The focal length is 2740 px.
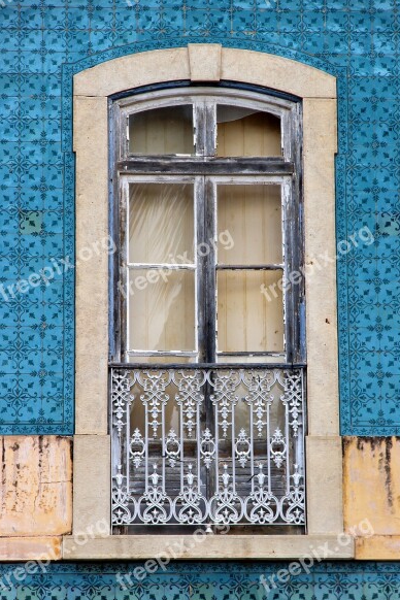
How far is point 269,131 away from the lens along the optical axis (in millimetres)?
18045

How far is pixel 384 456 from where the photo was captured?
17.0 metres

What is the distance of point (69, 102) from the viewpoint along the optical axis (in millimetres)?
17609

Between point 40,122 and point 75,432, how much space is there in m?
2.06

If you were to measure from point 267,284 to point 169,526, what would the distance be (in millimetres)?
1851

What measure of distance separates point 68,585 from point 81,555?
9.0 inches

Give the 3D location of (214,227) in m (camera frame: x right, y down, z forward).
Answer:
(0.10, -0.47, 17.70)

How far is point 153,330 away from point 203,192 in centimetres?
95

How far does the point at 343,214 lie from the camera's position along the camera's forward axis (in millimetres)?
17546

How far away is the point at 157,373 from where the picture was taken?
676 inches

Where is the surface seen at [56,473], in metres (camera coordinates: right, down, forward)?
(-0.89, 1.07, 16.89)

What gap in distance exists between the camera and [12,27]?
17780mm

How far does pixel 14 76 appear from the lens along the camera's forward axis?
17656 millimetres

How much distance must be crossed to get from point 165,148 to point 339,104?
1.19 metres

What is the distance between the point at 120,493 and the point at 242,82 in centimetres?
283

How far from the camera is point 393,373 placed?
17250 millimetres

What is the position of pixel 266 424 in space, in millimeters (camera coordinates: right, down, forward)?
(415, 776, 17141)

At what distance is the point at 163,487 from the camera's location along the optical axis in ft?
55.3
